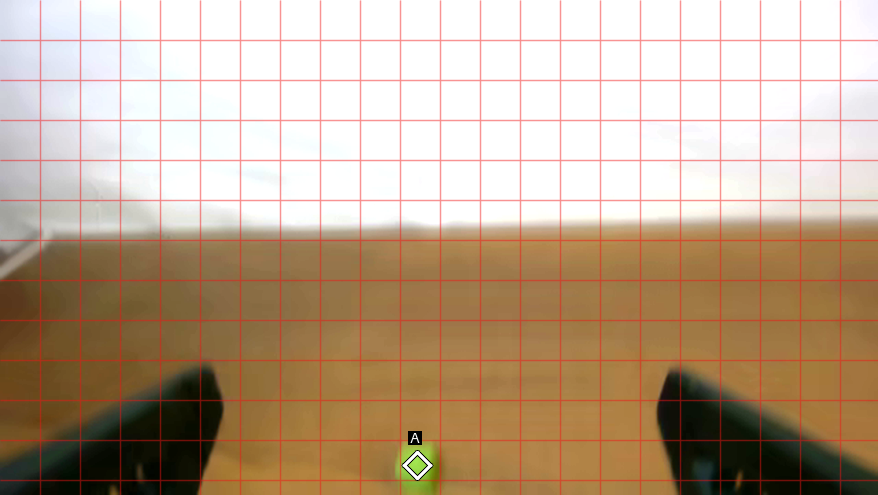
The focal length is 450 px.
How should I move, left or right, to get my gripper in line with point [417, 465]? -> Left
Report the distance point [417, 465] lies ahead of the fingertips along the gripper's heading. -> ~15.0 centimetres
